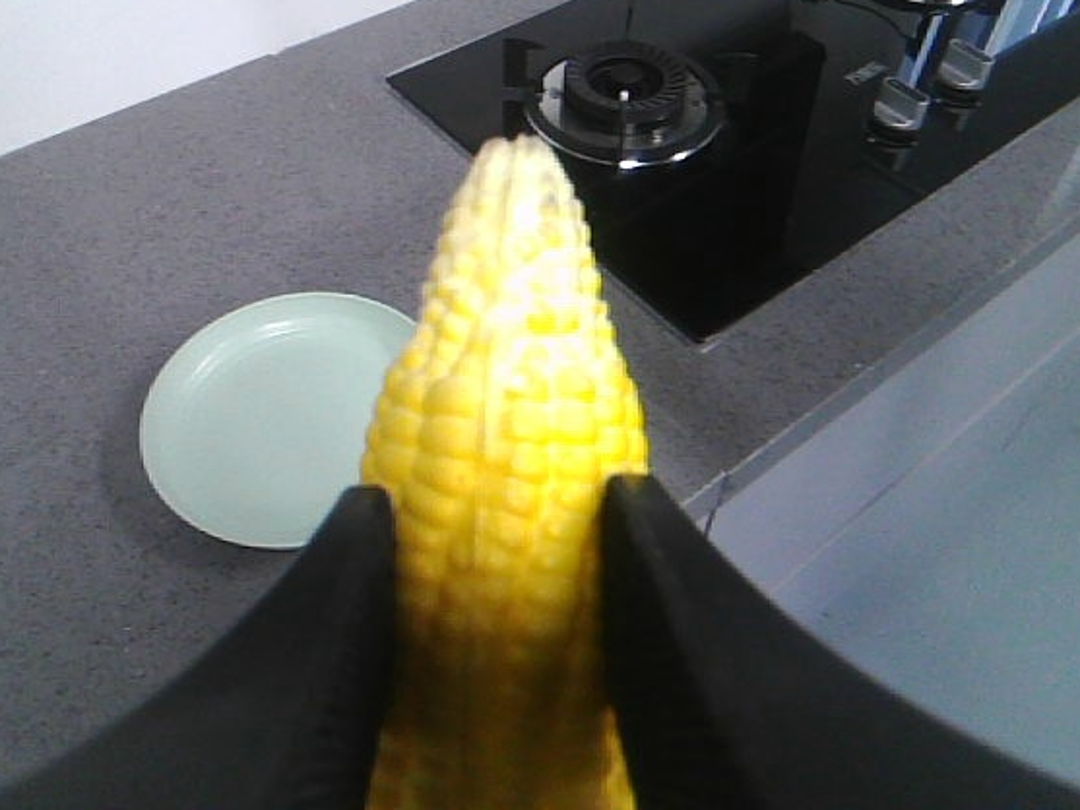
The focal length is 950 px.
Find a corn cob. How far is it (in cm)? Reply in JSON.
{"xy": [507, 421], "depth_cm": 11.3}
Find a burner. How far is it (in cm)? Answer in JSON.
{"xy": [623, 103], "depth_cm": 80.6}
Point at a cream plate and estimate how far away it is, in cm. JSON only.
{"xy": [256, 411], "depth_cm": 62.7}
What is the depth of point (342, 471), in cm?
59.7
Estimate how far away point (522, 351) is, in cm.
11.7
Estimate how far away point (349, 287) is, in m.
0.712
